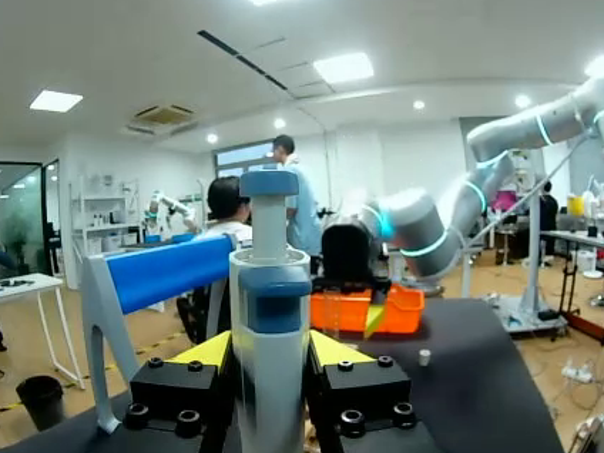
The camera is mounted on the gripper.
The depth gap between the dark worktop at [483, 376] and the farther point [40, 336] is 152cm.
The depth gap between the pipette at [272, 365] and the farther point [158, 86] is 288cm.
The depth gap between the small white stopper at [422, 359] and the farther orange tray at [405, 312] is 15cm.
